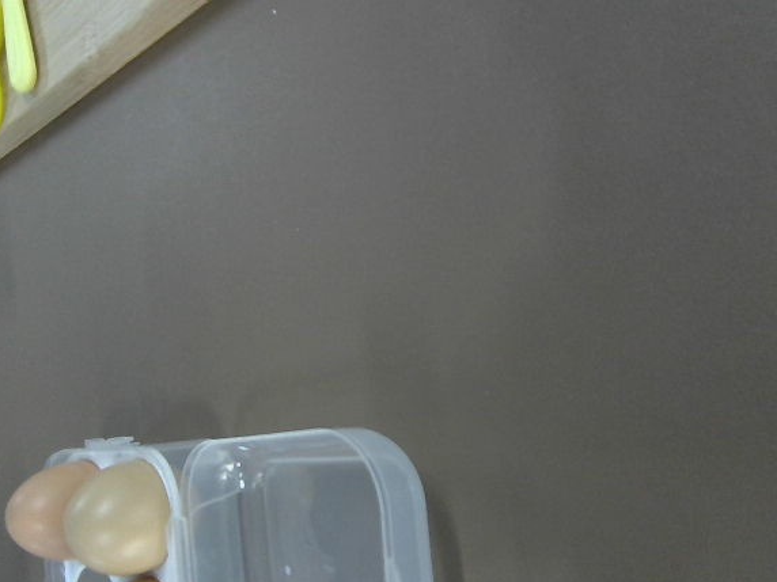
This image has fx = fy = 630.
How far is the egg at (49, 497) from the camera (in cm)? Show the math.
Real size: about 3.7 cm
Opposite edges: (33, 553), (59, 464)
Size in pixels = sqrt((59 - 33)^2 + (553 - 464)^2) = 93 px
Distance from the camera = focal length * real size / size in pixels = 630 * 3.7 / 93 = 25.1 cm
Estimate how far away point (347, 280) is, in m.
0.229
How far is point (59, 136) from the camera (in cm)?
36.2
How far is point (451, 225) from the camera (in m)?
0.202
